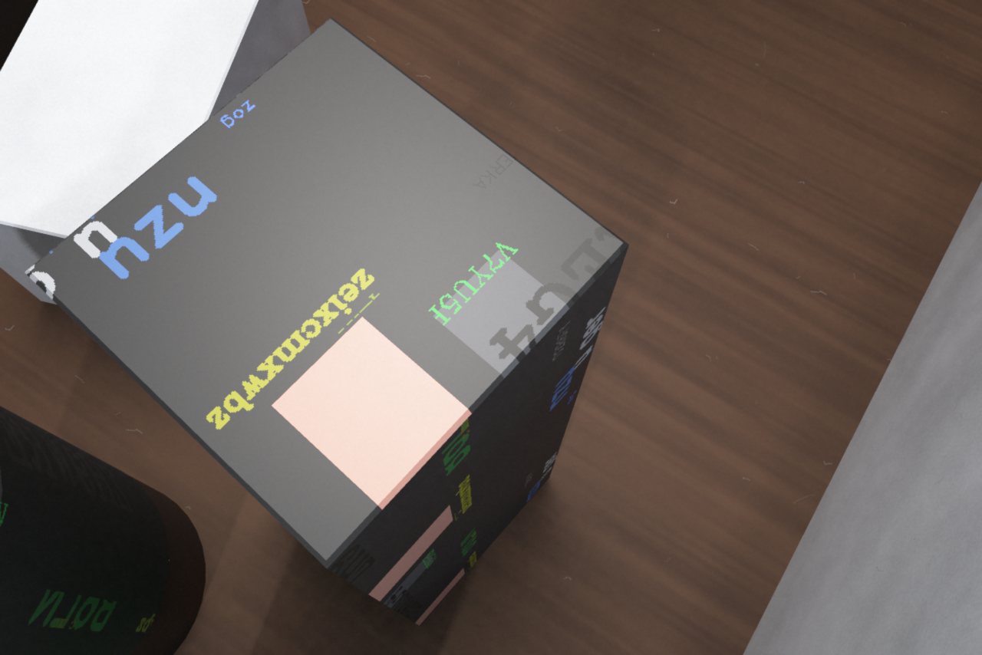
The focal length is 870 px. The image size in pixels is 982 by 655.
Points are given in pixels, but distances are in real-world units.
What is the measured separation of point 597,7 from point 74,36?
231mm

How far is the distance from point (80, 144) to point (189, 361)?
190 mm

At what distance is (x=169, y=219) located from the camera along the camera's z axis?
0.489 feet

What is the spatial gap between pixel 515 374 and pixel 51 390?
26.8 cm

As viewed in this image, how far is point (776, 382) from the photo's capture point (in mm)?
348

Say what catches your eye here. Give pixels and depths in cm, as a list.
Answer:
- box [352, 312]: 14.3 cm

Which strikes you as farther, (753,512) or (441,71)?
(441,71)

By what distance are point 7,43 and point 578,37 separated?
252mm

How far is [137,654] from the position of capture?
27.9 centimetres

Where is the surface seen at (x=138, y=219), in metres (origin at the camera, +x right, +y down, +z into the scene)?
(-0.060, -0.018, 0.149)

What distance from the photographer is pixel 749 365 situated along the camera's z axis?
13.80 inches

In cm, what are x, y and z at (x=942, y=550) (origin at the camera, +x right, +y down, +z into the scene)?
(10.4, 5.2, 20.1)

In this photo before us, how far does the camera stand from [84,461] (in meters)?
0.24

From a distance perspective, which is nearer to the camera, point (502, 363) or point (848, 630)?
point (502, 363)

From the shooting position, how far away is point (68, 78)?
0.30m

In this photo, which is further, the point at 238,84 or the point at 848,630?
the point at 238,84

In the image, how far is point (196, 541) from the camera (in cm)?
31.8

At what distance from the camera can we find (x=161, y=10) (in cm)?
31.3
